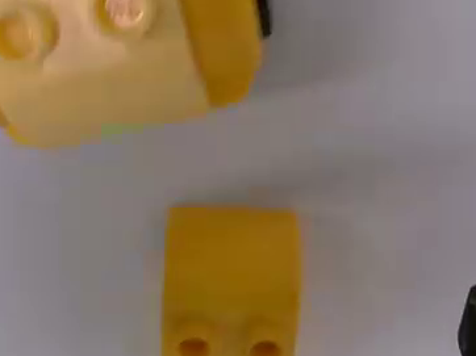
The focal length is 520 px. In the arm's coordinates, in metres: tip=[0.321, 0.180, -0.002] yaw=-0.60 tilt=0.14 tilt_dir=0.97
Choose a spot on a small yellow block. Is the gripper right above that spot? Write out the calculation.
Small yellow block: pixel (233, 314)
Where the gripper would land: (211, 271)
Offset right in the image: about 0.005 m
Offset up in the image: about -0.009 m
Image right, in the arm's axes = (cos(yaw), sin(yaw)) = (cos(-0.60), sin(-0.60)) = (0.825, -0.565)
Image up, in the arm's axes = (-sin(yaw), cos(yaw)) = (0.565, 0.825)
Move = offset right * image right + offset up * image up = 0.005 * (0.825, -0.565) + (-0.009) * (0.565, 0.825) = (-0.001, -0.010) m
Goal = tip + move = (0.321, 0.180) + (-0.001, -0.010) = (0.320, 0.170) m
Length of the move = sqrt((-0.001)^2 + (-0.010)^2) = 0.010 m
Lined up (within 0.02 m)? 0.010 < 0.02, so yes
